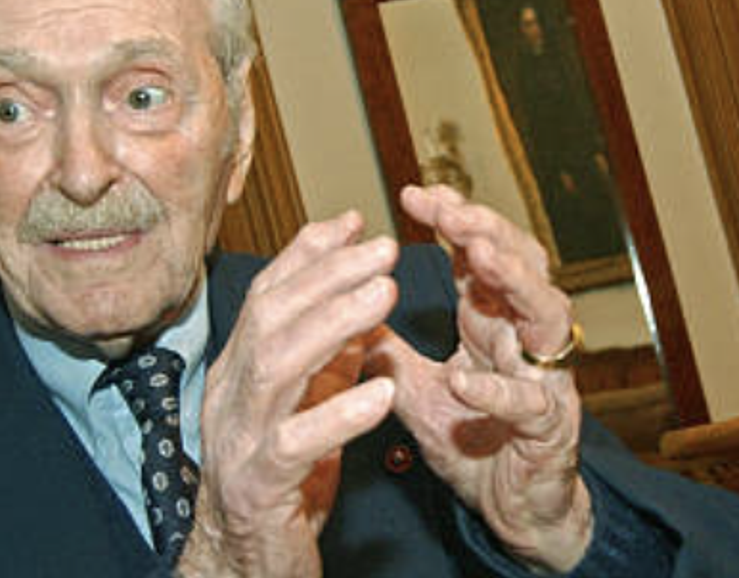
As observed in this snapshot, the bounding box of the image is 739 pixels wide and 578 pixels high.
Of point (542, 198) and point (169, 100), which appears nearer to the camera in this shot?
point (169, 100)

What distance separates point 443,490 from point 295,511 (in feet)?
1.49

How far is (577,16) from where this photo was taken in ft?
14.9

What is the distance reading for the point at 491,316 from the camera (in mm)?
1190

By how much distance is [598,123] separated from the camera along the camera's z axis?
453 cm

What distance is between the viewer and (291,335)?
1032mm

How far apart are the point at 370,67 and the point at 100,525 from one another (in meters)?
3.02

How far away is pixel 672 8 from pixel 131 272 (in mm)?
3597

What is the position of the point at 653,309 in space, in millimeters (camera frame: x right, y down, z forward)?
(775, 55, 4511)

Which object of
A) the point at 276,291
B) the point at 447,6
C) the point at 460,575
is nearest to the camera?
the point at 276,291

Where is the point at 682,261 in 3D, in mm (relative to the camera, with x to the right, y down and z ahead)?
(885, -78, 4674)

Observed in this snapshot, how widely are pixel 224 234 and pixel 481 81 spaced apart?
0.80 m

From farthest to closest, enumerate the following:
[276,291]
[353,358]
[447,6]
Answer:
[447,6] > [353,358] > [276,291]

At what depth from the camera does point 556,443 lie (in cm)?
122

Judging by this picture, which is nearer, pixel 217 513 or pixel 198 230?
pixel 217 513

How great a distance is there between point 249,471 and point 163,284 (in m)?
0.44

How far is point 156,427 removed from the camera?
1438mm

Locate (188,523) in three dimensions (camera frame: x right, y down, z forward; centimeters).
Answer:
(-15, 19, 137)

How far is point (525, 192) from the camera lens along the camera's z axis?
14.4ft

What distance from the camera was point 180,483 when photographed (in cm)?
140

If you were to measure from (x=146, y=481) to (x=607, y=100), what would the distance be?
131 inches

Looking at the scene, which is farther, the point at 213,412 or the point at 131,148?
the point at 131,148

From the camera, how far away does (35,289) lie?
1.47m
